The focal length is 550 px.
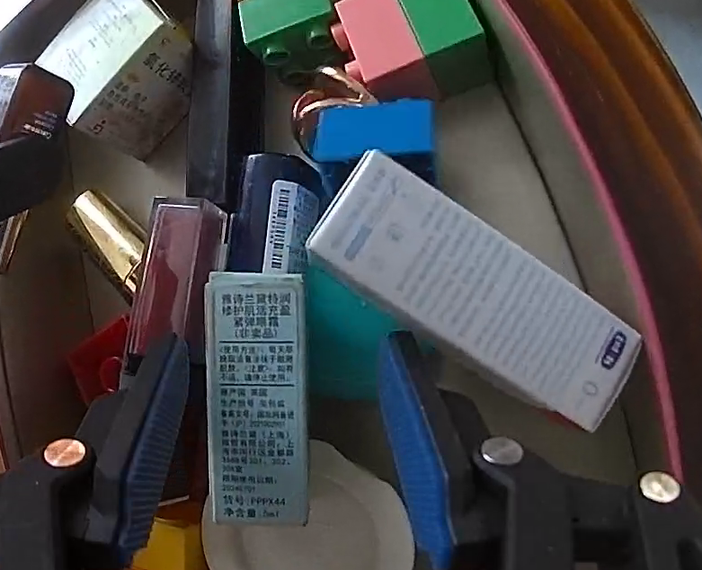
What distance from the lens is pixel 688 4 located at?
81.2 cm

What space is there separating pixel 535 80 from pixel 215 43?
107 mm

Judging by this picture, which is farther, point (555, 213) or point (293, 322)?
point (555, 213)

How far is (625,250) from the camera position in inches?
3.95

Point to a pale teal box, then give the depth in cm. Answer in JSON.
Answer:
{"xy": [258, 393], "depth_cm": 12.8}

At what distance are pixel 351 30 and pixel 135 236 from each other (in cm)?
10.2

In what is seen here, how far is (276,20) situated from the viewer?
0.16 metres

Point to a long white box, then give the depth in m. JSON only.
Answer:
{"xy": [472, 289], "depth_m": 0.106}

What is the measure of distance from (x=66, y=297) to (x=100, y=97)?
0.08 m

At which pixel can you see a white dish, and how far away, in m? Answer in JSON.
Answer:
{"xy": [319, 564], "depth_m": 0.146}

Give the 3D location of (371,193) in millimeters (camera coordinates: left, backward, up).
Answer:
(-4, -106, 18)

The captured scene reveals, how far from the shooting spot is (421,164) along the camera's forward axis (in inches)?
5.47

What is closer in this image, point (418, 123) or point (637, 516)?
point (637, 516)

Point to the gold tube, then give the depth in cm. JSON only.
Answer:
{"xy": [108, 231], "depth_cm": 18.3}

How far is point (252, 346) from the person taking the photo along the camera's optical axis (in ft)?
0.42

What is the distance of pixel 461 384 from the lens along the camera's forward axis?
16.0 cm

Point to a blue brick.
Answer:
(377, 137)

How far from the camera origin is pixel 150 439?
8.7 centimetres

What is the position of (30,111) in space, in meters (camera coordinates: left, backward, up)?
(0.087, -0.126, 0.045)

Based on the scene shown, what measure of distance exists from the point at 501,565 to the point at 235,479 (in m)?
0.08

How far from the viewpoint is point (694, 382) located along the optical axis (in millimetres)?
142
